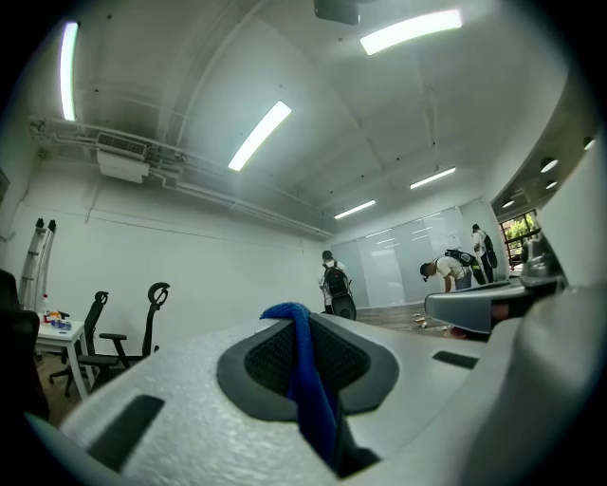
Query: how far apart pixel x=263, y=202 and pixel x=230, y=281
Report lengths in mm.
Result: Approximately 2173 millimeters.
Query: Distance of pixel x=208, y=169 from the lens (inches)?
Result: Approximately 90.4 inches.
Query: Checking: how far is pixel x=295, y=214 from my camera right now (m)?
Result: Approximately 4.562 meters.
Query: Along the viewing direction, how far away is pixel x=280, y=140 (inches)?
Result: Approximately 100.3 inches.
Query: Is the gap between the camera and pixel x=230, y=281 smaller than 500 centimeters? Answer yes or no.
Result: Yes.
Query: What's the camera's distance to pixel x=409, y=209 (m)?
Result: Approximately 3.886 meters.
